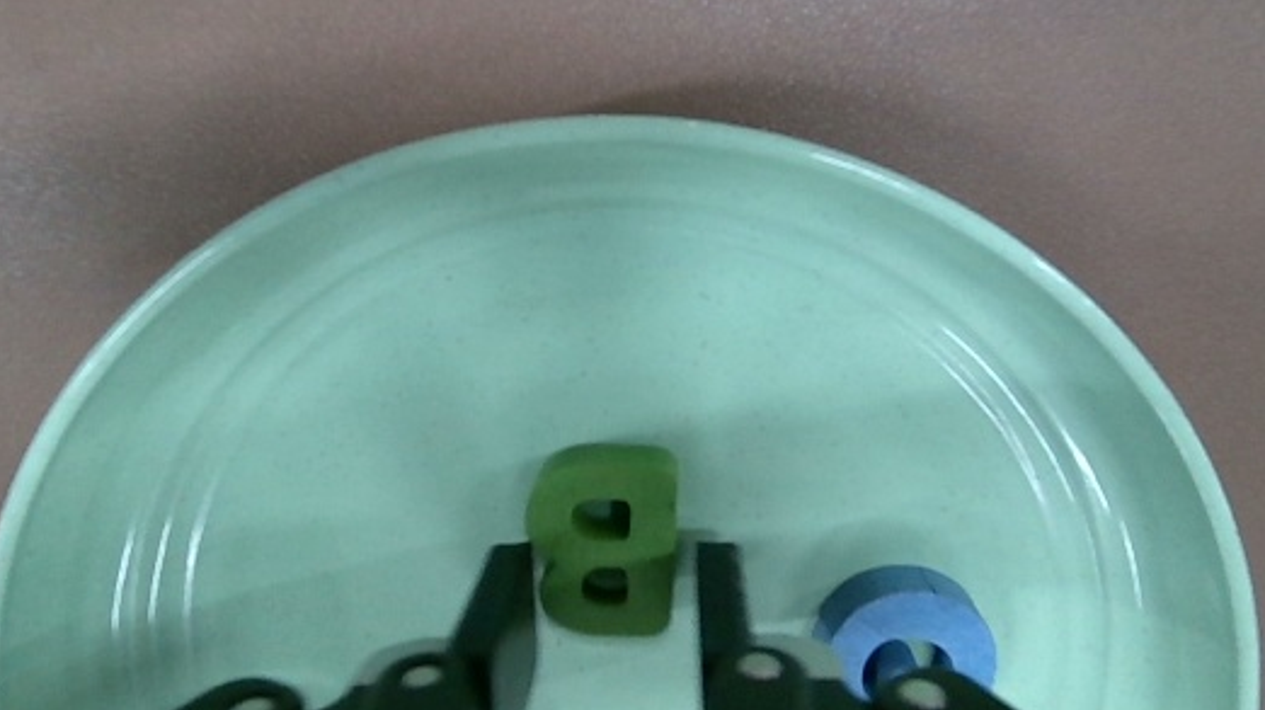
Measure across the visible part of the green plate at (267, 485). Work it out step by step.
Actual size: about 17.3 cm
Opposite edges: (28, 459), (1215, 478)
Size in the image = sqrt((1215 - 28)^2 + (478 - 459)^2) = 1187 px
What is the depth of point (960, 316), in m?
0.147
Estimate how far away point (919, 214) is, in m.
0.129
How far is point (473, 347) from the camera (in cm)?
15.4
